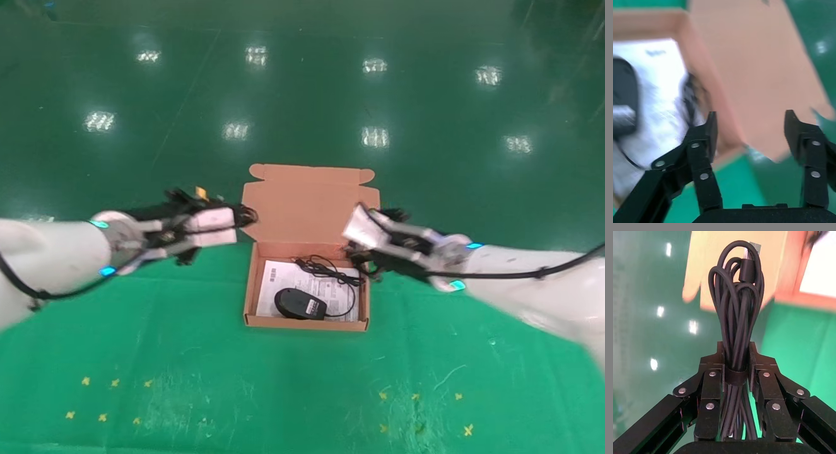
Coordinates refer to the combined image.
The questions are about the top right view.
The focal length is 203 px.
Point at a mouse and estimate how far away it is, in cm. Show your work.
Location: (615, 103)
Opposite edges: (613, 58), (613, 138)
Span in the image = 138 - 58 = 80 px
Physical span ≈ 11.3 cm
Depth = focal length * physical span / span in the image = 203 * 11.3 / 80 = 28.7 cm
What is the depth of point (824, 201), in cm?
7.8
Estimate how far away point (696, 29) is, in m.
0.324
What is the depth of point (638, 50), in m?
0.327
